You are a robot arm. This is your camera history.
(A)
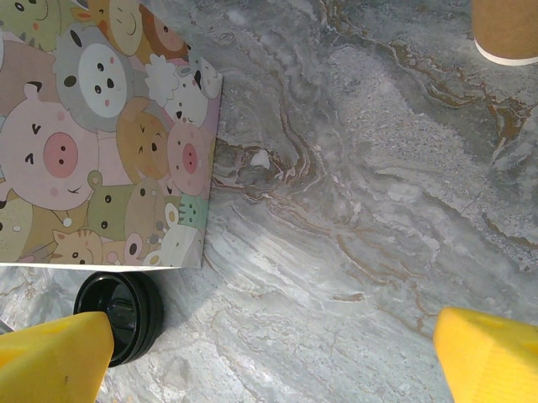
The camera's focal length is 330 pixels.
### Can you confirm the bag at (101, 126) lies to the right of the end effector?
no

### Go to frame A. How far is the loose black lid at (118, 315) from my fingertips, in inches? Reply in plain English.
About 11.4 inches.

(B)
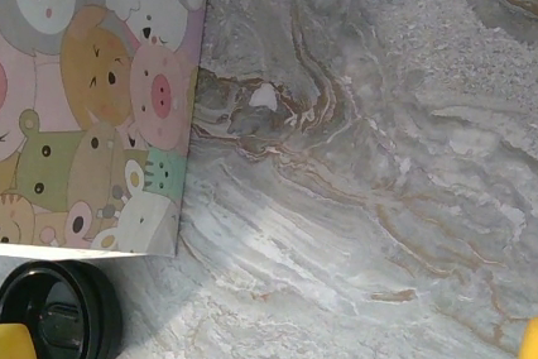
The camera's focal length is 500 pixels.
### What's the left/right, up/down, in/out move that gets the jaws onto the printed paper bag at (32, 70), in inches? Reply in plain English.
The printed paper bag at (32, 70) is 4.3 inches to the left, 0.6 inches up and 5.8 inches forward.

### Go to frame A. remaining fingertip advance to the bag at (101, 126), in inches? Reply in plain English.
Roughly 5.9 inches ahead of the tips.

